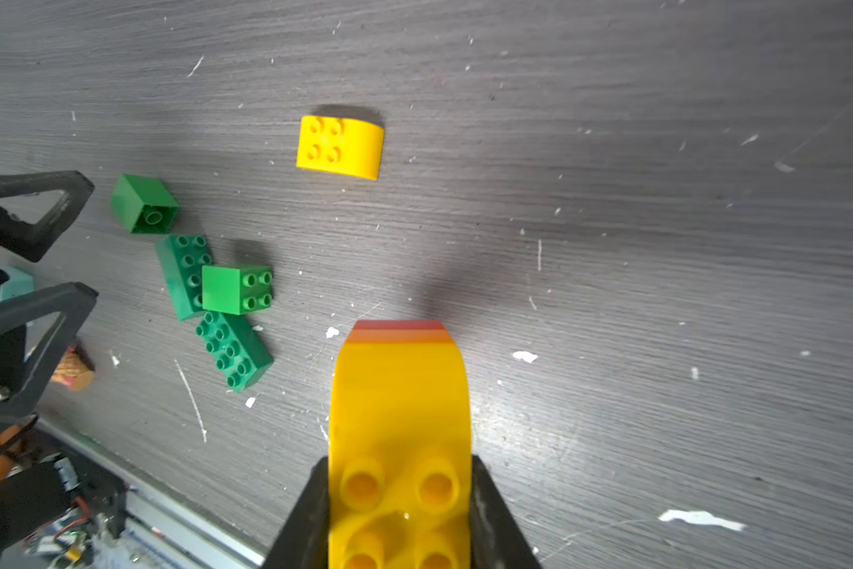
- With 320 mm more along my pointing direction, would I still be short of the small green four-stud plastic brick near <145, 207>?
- no
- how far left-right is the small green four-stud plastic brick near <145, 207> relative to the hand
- left by 22.8 cm
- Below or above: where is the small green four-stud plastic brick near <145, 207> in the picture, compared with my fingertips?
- above
